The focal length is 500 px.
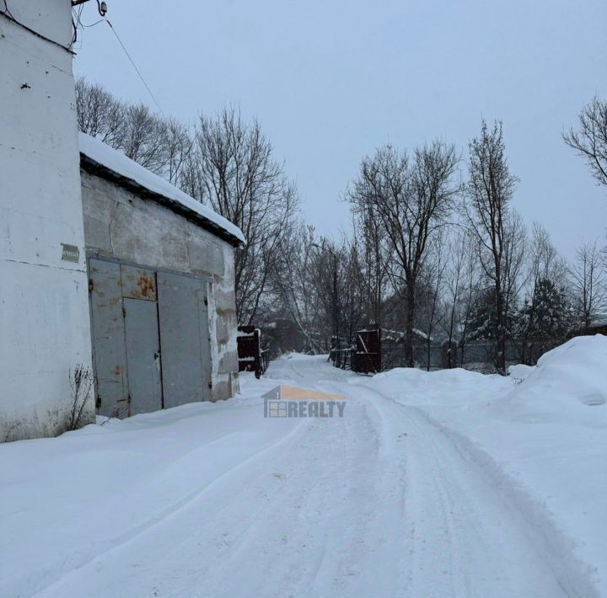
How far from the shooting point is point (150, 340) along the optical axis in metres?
8.09

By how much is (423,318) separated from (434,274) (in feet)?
29.8

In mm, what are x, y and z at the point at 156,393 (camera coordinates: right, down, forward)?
(-2373, 1530, 8125)

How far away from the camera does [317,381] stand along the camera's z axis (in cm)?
1739

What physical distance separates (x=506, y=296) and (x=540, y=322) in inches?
189

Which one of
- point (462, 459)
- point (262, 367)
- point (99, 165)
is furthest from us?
point (262, 367)

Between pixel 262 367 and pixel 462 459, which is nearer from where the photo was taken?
pixel 462 459

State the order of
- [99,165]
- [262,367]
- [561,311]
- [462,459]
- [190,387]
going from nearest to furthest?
[462,459] → [99,165] → [190,387] → [262,367] → [561,311]

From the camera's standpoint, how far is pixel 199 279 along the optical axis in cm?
971

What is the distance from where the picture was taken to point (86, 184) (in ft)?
22.1

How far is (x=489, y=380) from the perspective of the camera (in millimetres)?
12727

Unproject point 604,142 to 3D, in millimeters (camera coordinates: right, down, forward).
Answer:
(11650, -6045, 19469)

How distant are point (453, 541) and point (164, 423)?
5065 mm

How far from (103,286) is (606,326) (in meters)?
31.4

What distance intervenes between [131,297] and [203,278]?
2.31m

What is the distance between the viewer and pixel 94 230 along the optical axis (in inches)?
271

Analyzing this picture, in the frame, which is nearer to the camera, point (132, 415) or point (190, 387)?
point (132, 415)

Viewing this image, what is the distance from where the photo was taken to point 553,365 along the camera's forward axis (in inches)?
293

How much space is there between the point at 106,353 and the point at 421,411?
5357 millimetres

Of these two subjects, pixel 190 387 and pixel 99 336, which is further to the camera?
pixel 190 387

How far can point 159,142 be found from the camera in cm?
2533

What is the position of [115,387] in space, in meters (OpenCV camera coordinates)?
(-2.66, 1.26, 7.14)

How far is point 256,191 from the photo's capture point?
2264cm
